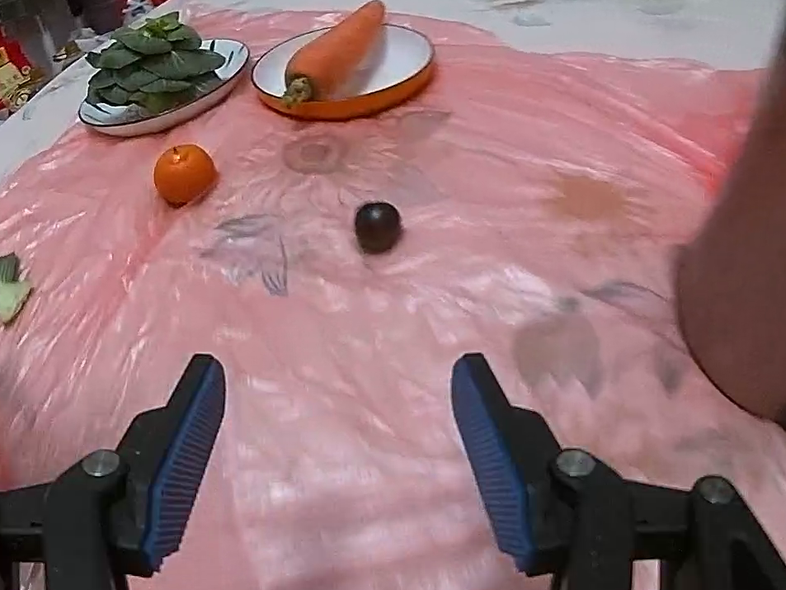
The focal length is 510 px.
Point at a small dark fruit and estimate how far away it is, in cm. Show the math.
Location: (378, 225)
Edge pixels: (378, 201), (378, 255)
Apparent span = 255 − 201 = 54 px
Actual span ≈ 3.1 cm
Distance from the camera = focal length × actual span / apparent span = 510 × 3.1 / 54 = 29.3 cm
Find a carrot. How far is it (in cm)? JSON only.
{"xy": [345, 63], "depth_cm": 42.5}
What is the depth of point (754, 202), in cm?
17.1
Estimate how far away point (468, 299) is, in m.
0.258
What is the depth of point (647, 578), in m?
0.137
